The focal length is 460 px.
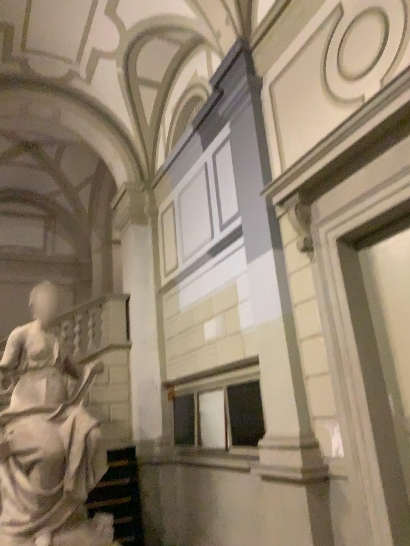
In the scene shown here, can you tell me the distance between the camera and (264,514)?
4.57 meters

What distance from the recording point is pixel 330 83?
170 inches

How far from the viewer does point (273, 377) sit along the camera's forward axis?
15.3 ft

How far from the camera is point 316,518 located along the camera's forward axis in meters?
4.02

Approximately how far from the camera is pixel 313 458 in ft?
13.7

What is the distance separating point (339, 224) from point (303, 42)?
7.08 ft

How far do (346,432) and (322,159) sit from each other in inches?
94.2

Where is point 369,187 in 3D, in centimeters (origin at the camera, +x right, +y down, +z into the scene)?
(140, -67, 385)

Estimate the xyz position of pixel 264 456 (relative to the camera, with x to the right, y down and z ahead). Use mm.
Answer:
(598, 1867, 4496)

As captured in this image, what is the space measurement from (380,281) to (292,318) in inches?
38.1

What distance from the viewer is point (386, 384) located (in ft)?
12.6

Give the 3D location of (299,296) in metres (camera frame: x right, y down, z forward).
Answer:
(0.95, 0.29, 4.58)

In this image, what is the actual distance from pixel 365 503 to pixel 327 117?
11.1 ft

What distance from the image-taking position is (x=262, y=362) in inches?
189

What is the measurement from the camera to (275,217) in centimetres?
495

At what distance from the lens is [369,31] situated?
13.0 ft
